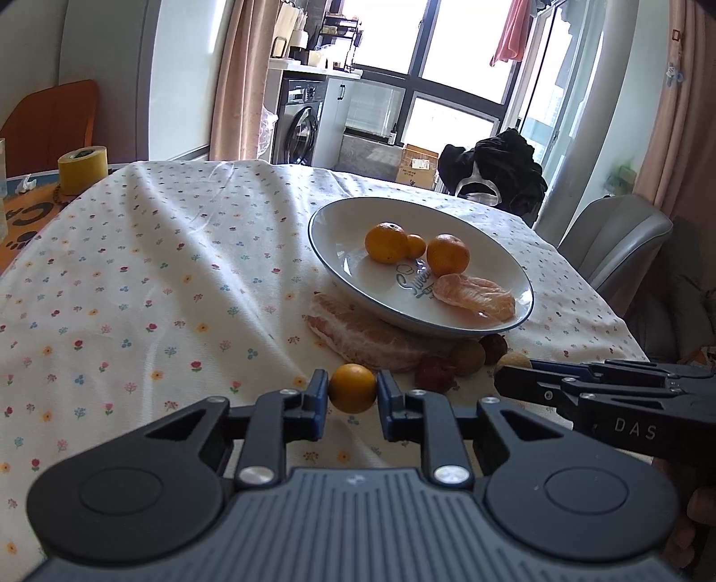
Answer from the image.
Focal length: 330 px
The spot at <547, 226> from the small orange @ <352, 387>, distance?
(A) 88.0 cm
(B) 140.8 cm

B

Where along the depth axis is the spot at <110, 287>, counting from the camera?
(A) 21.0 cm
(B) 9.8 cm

A

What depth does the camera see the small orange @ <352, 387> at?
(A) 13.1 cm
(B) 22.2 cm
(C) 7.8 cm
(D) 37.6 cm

A

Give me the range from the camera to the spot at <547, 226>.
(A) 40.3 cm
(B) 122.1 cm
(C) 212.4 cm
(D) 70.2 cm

B

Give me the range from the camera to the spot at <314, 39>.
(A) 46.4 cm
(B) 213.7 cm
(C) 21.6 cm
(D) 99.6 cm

B

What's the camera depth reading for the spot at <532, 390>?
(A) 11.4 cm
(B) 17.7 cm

B

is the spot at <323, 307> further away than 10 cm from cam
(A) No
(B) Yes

B

